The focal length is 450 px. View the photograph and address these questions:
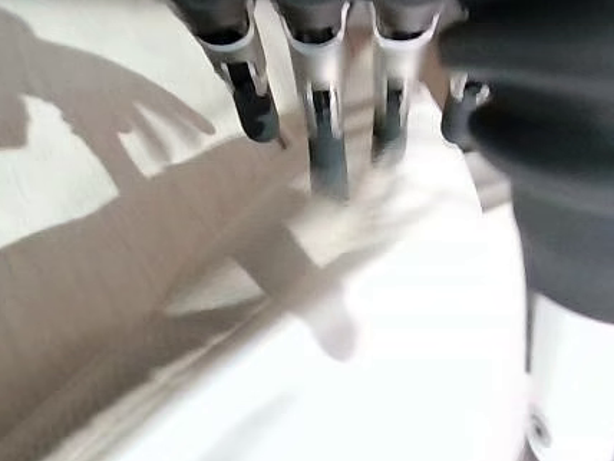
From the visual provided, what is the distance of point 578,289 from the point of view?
98mm

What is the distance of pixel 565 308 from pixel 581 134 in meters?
0.050

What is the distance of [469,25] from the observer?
70 millimetres

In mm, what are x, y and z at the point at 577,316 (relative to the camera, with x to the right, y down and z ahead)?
(65, 21, 103)

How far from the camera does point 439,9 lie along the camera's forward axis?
0.129 metres

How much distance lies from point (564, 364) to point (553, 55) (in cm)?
9.0

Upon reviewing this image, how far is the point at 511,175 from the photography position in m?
0.084

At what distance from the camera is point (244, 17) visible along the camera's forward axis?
0.126m

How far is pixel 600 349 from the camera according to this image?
4.22 inches

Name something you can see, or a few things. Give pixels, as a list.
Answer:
- white sheet (342, 431)

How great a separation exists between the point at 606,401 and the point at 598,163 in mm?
86

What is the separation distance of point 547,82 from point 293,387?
0.111 metres

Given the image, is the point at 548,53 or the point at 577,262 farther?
the point at 577,262

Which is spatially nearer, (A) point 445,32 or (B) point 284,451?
(A) point 445,32

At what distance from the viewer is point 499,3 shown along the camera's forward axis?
6.4 cm

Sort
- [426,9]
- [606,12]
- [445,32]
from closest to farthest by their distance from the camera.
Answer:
[606,12] < [445,32] < [426,9]

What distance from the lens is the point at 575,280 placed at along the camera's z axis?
0.097 metres

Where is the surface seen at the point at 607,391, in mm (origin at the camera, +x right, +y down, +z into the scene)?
(83, 44, 116)
